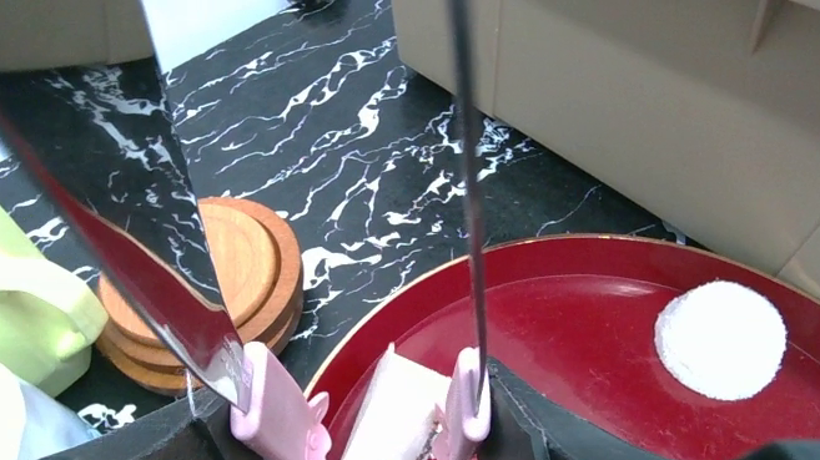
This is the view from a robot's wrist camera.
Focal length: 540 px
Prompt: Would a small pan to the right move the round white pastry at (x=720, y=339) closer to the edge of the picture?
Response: No.

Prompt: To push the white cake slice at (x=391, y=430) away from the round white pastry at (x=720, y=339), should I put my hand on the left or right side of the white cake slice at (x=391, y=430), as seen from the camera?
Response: Right.

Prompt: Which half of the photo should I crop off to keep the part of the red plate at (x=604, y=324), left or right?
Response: Left.

